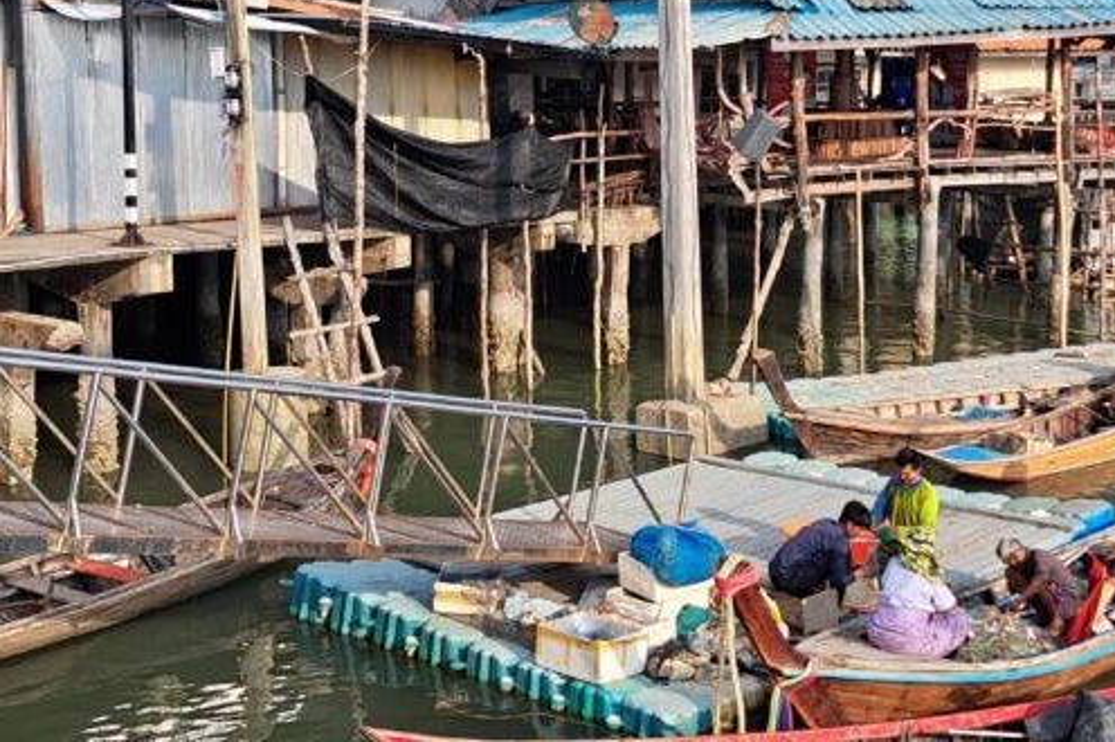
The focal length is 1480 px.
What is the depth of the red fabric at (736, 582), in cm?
890.6
